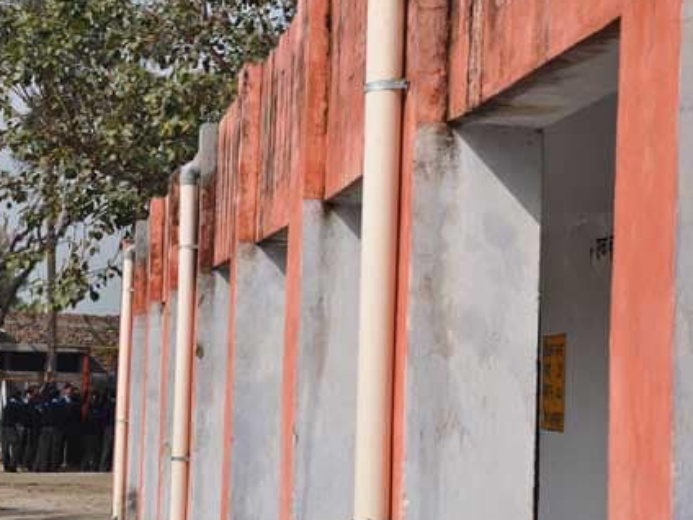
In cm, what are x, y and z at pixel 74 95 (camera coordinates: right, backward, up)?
(-365, -2390, 220)

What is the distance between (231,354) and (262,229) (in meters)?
0.96

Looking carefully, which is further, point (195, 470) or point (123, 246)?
point (123, 246)

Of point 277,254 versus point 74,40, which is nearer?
point 277,254

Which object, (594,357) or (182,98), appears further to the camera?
(182,98)

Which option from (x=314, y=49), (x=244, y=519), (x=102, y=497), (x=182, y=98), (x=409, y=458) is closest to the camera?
(x=409, y=458)

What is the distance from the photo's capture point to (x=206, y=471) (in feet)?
41.8

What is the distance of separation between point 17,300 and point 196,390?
38111mm

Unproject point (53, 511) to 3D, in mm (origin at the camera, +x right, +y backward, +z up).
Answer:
(-3756, -22782, -3214)

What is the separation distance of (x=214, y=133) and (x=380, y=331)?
7070 mm

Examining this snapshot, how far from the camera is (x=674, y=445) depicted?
3.84 m

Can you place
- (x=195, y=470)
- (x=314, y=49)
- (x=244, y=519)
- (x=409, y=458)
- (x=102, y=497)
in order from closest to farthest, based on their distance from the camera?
(x=409, y=458) < (x=314, y=49) < (x=244, y=519) < (x=195, y=470) < (x=102, y=497)

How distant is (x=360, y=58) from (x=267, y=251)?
3.47 m

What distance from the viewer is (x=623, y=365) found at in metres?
4.28

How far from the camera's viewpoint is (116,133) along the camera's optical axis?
22327mm

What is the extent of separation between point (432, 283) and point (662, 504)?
95.5 inches

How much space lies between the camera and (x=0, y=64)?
24129 mm

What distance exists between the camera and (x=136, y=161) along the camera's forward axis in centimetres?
2254

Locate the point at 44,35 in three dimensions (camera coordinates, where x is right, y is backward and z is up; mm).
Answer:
(-3927, -23187, 2928)

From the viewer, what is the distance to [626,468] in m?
4.21

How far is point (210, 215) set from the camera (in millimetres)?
13108

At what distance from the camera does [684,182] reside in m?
3.89

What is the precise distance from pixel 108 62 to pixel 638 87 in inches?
768
